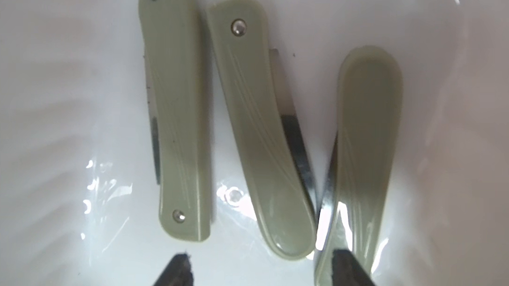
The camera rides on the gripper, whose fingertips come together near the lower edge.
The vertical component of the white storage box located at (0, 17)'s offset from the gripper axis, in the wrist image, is 2.6 inches up.
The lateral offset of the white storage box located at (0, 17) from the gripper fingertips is 3.0 inches to the left.
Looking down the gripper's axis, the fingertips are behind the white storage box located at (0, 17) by 1.1 inches.
